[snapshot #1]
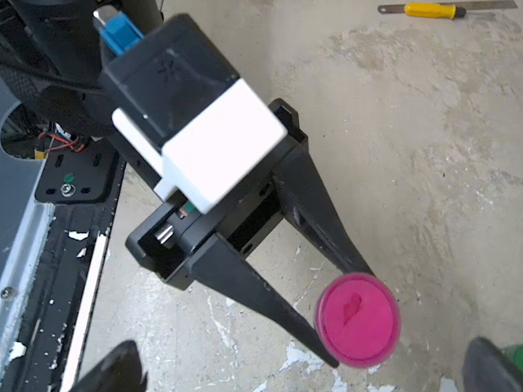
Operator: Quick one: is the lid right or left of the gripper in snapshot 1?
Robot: right
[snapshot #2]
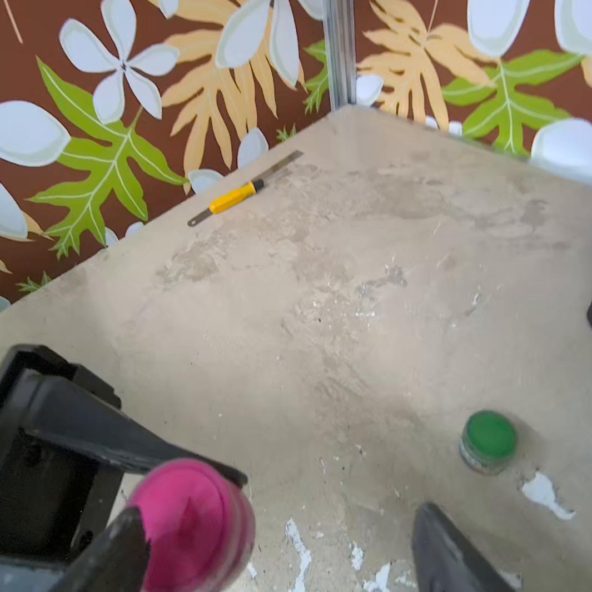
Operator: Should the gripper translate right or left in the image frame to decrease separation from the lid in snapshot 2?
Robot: left
